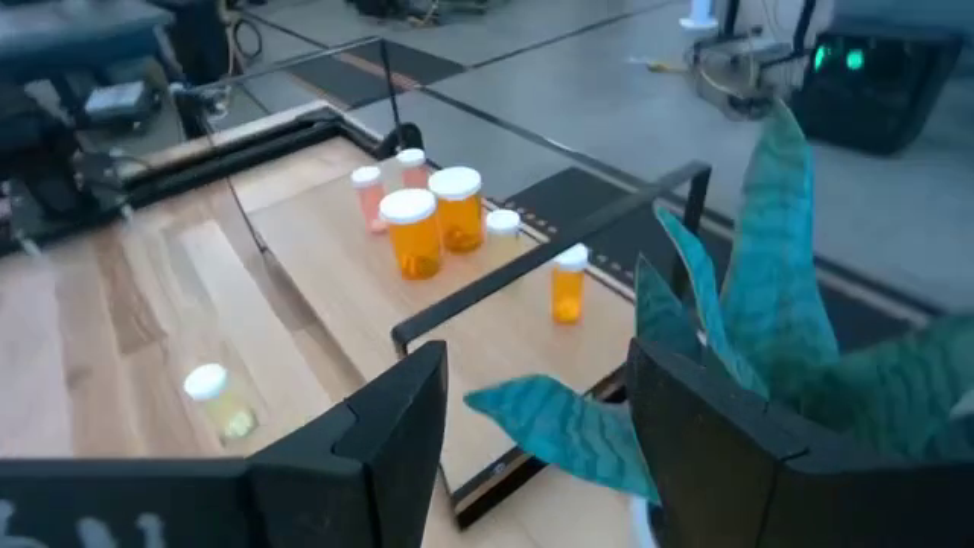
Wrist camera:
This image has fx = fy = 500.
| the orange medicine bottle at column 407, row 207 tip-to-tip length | 77 millimeters |
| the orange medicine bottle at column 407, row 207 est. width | 38 millimeters |
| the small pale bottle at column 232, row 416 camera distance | 369 millimeters |
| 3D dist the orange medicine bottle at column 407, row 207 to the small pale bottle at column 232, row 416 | 206 millimeters |
